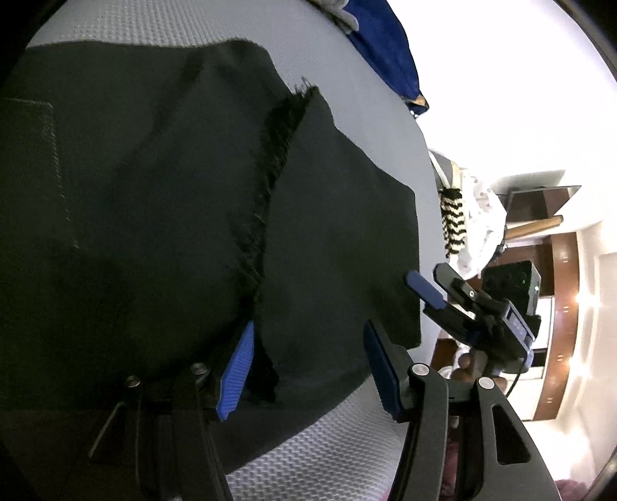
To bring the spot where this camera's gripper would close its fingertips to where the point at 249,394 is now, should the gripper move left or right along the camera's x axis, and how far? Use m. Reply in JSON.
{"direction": "left", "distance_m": 0.030}

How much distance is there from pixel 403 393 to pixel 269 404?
7.9 cm

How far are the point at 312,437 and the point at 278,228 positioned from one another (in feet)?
0.505

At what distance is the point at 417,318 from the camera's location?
0.256m

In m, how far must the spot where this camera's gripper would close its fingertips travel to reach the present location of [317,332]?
0.021

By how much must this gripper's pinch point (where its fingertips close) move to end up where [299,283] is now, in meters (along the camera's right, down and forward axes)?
(-0.005, -0.021, 0.009)

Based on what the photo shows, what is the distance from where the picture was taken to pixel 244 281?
0.114 metres

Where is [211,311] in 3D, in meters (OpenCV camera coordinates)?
(-0.044, 0.024, 0.100)

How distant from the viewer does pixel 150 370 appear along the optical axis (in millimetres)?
74

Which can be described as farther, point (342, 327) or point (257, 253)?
point (342, 327)

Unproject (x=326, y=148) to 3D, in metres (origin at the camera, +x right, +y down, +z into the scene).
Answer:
(0.014, -0.087, 0.170)

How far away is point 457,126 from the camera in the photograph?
619 millimetres

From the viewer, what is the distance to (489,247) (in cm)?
108.4

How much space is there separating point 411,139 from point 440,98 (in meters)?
0.263

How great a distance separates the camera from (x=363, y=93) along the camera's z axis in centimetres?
28.0

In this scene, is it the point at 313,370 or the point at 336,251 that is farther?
the point at 336,251

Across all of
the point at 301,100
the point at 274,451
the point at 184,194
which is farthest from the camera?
the point at 301,100

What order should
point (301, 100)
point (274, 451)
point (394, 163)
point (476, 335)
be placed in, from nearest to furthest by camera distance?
point (274, 451), point (301, 100), point (476, 335), point (394, 163)

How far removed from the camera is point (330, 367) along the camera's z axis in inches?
6.05

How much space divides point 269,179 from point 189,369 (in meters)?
0.106

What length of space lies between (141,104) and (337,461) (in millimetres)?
283

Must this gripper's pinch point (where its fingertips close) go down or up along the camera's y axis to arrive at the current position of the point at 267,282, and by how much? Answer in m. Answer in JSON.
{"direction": "up", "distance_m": 0.023}

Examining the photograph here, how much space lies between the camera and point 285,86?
137mm

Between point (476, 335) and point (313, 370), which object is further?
point (476, 335)

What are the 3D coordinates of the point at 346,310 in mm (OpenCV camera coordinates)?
(29, 38, 173)

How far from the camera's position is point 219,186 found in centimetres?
10.7

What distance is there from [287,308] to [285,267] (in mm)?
23
